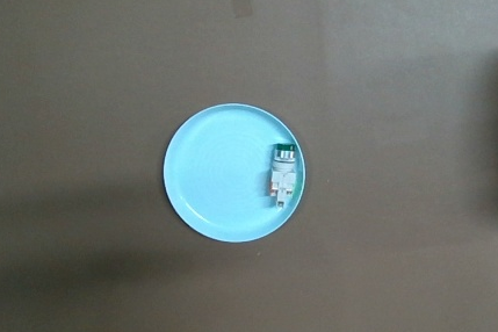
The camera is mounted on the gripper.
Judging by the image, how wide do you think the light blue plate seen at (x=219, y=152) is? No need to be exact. The light blue plate seen at (x=219, y=152): about 18 cm.
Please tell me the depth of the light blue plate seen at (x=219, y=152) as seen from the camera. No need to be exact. The camera is 59 cm from the light blue plate seen at (x=219, y=152).
